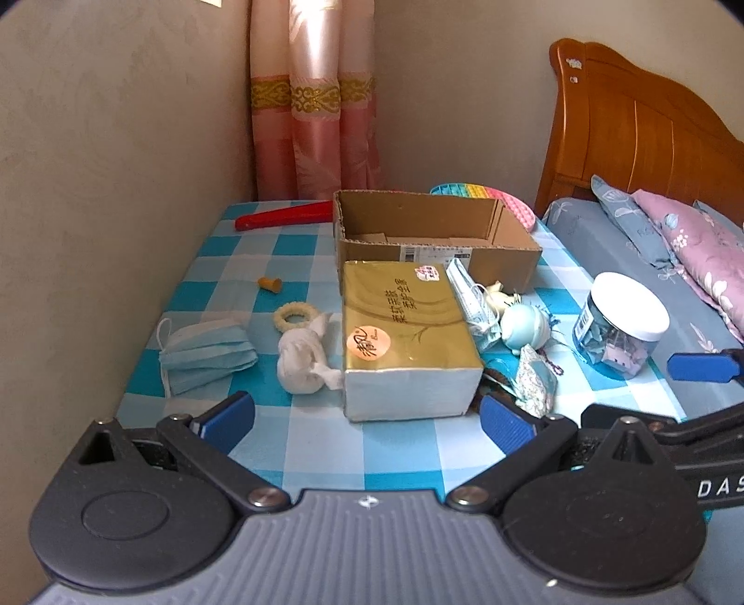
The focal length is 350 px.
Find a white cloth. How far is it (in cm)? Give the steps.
Pixel: (303, 370)
Edges: (298, 328), (314, 392)
Apparent size = sqrt((314 - 298)**2 + (392 - 328)**2) = 66 px
Physical size ~ 5.1 cm
Distance = focal length * physical size / apparent size = 350 * 5.1 / 66 = 27.0 cm
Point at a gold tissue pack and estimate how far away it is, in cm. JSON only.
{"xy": [412, 362], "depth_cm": 21.9}
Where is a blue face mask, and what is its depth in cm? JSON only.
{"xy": [200, 353], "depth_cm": 25.3}
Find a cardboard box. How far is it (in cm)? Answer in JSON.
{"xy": [375, 225], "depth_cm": 44.3}
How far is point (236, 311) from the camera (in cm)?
33.8
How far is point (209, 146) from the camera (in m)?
0.423
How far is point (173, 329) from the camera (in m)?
0.312
